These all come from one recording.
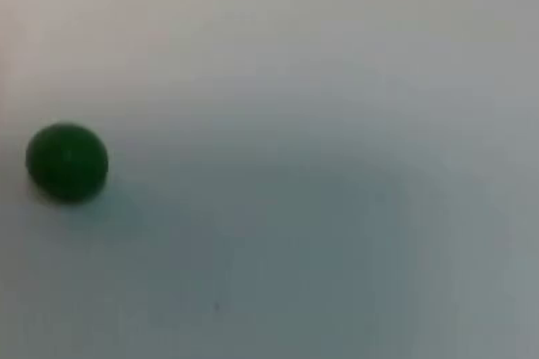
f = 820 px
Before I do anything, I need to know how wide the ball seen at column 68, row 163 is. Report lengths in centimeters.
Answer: about 4.3 centimeters
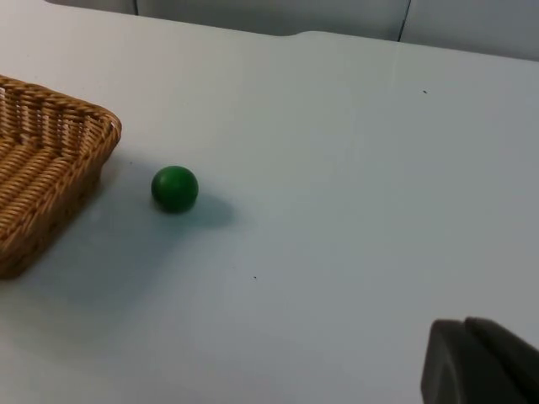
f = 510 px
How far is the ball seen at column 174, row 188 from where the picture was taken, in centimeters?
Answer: about 47.9 centimeters
